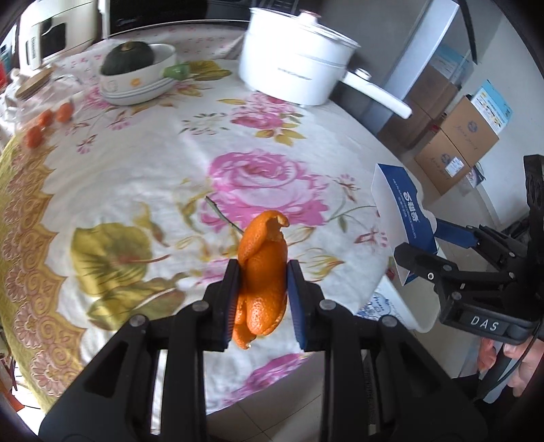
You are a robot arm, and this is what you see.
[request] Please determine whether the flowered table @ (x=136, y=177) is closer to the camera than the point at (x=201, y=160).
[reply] Yes.
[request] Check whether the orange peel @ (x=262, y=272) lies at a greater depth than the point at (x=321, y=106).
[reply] No.
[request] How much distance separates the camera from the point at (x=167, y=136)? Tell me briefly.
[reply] About 266 mm from the camera.
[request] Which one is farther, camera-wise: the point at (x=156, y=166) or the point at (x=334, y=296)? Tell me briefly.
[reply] That would be the point at (x=156, y=166).
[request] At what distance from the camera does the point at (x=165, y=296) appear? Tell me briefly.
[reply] Estimated at 171 mm.
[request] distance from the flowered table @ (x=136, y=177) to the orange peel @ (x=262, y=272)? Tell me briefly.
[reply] I'd say 212 mm.
